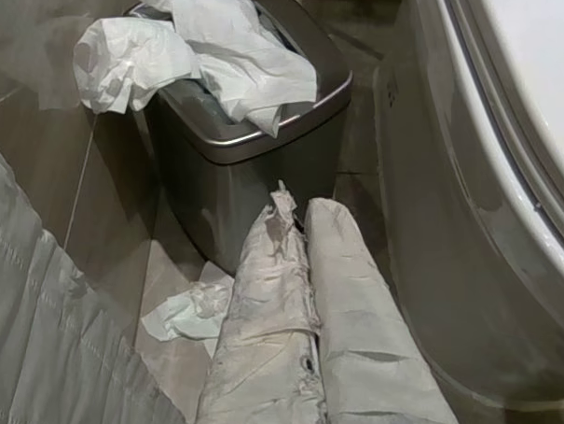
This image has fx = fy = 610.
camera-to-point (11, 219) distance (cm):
21.5
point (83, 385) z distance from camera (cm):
29.2
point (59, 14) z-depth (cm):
49.4
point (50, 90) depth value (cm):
48.1
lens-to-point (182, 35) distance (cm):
61.9
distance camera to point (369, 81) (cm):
101.9
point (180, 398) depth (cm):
72.2
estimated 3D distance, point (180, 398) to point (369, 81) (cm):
59.1
